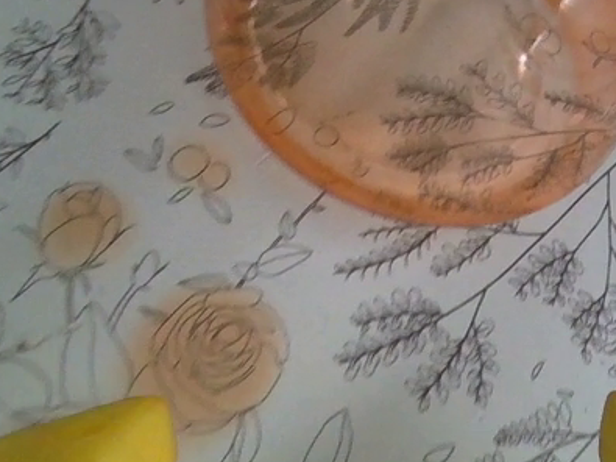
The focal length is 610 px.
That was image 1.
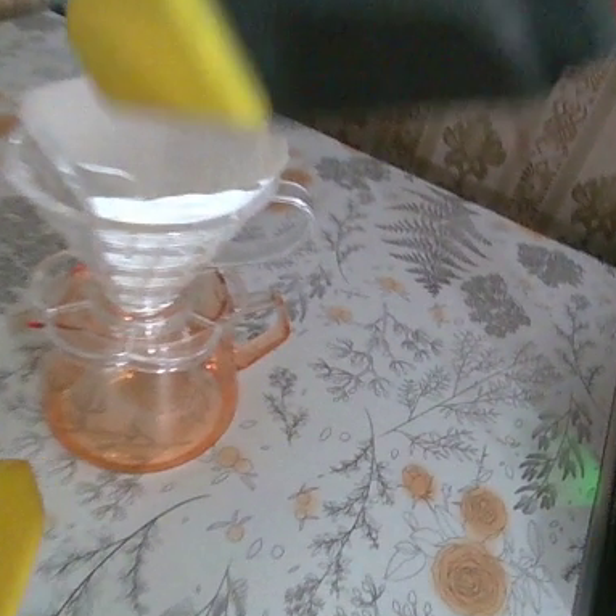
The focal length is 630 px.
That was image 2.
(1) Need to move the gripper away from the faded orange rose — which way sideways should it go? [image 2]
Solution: Left.
